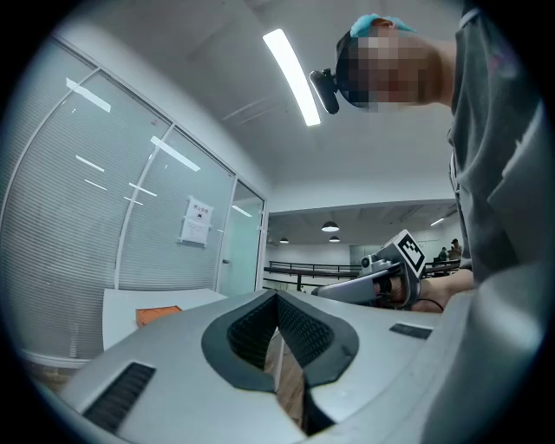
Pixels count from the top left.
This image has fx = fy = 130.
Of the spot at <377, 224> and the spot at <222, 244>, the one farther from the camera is the spot at <377, 224>.
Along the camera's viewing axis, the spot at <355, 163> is 2.28 m out.
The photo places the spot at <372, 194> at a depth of 1.96 m.
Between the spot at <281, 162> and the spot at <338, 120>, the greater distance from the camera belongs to the spot at <281, 162>.
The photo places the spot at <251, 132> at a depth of 2.34 m.
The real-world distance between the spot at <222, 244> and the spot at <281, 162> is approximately 2.51 m.
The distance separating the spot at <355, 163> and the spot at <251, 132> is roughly 2.20 m.
